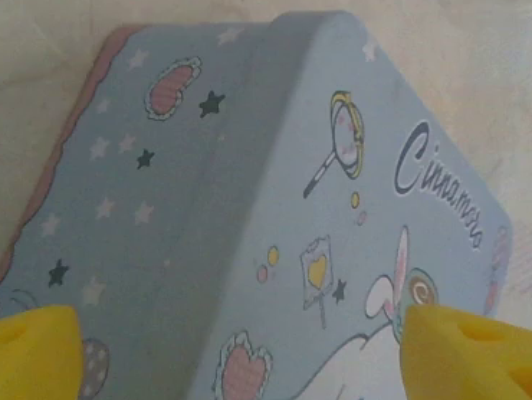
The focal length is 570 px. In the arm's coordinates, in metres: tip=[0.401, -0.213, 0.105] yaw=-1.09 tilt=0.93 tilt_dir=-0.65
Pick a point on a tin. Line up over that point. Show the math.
Tin: pixel (273, 206)
Going straight down, the gripper lands at: (170, 308)
Error right in the image ≈ 0.019 m
Error up in the image ≈ 0.017 m
Image right, in the arm's axes = (cos(yaw), sin(yaw)) = (cos(-1.09), sin(-1.09)) = (0.462, -0.887)
Image up, in the arm's axes = (-sin(yaw), cos(yaw)) = (0.887, 0.462)
Move = error right × image right + error up × image up = 0.019 × (0.462, -0.887) + 0.017 × (0.887, 0.462) = (0.024, -0.009) m
Goal = tip + move = (0.401, -0.213) + (0.024, -0.009) = (0.425, -0.222) m
Distance to move = √(0.024² + (-0.009)²) = 0.026 m
Lined up before the move (within 0.02 m)? 0.026 ≥ 0.02, so no
